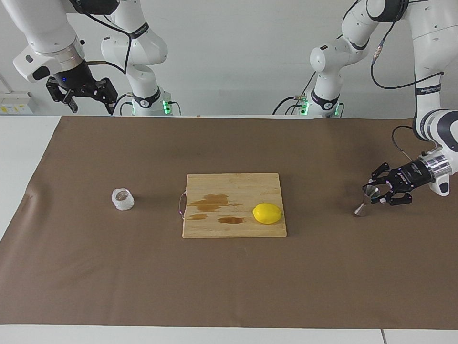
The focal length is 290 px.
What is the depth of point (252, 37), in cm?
161.6
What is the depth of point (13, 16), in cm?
49.2
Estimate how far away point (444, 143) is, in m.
0.80
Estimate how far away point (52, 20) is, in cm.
51.5
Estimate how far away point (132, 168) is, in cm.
108.7
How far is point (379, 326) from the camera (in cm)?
78.7
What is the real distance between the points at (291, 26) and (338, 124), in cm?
68.4
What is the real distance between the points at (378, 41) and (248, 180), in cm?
125.0
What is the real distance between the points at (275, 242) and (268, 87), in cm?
125.1
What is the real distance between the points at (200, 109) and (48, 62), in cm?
149.8
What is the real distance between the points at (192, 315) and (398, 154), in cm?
94.8
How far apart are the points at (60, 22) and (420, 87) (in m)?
0.95
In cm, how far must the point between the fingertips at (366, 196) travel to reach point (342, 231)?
14.0
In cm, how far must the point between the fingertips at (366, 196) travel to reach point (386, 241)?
16.7
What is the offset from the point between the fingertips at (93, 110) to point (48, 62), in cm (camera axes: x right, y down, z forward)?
0.9, -5.0, -20.1
